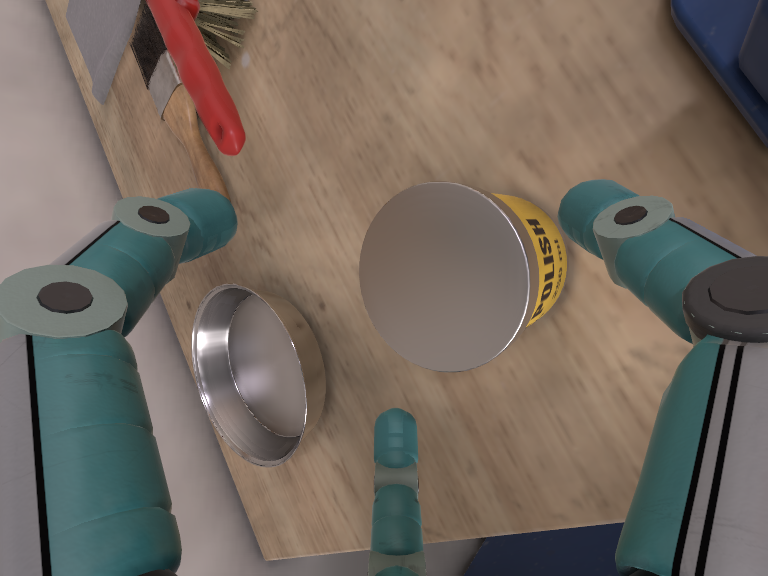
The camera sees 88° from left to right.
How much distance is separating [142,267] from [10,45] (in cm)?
65.7

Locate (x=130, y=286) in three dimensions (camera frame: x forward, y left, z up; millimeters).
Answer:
(77, 49, 0)

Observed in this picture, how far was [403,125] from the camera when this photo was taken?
24.6 centimetres

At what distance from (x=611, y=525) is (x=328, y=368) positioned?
46.9 cm

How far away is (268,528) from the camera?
0.40 meters

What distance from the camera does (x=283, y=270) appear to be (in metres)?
0.33

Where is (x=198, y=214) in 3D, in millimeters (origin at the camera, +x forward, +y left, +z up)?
(103, 49, 19)

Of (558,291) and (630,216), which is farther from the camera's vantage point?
(558,291)

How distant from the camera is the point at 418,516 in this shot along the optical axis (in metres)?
0.14

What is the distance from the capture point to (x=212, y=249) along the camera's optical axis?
0.11 meters

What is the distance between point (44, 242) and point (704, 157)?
554 mm

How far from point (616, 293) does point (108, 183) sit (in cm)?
56.9

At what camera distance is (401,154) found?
0.25 meters

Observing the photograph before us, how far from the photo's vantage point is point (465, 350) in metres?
0.16

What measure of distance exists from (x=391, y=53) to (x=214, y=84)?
0.362 ft

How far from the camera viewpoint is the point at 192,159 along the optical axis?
1.197 feet

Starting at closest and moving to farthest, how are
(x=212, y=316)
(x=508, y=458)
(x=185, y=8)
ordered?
1. (x=508, y=458)
2. (x=185, y=8)
3. (x=212, y=316)

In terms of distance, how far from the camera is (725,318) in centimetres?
6.1

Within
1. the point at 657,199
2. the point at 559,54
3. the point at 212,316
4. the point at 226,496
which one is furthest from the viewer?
the point at 226,496

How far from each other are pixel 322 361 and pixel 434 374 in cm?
9.1

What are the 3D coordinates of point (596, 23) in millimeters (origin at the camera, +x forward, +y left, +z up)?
(180, -97, 120)

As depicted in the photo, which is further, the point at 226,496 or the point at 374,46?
the point at 226,496

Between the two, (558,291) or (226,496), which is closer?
(558,291)
